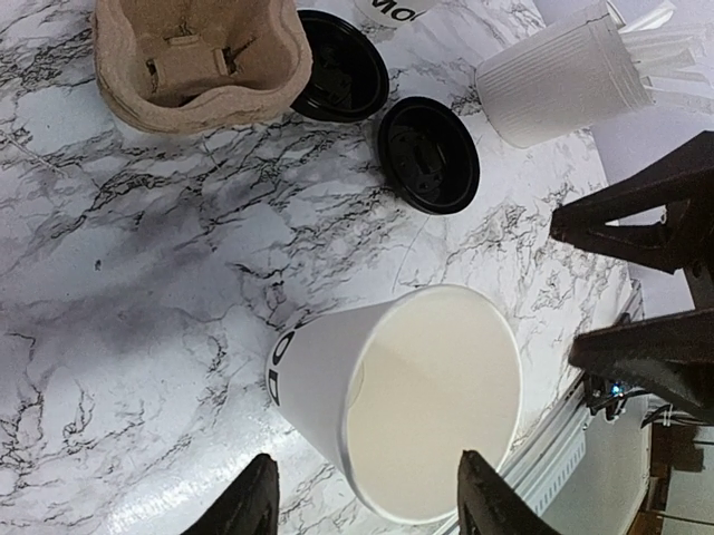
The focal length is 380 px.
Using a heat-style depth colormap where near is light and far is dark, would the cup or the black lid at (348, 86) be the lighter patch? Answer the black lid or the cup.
the cup
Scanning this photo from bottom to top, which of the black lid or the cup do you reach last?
the black lid
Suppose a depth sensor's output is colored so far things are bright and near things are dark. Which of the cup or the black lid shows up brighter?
the black lid
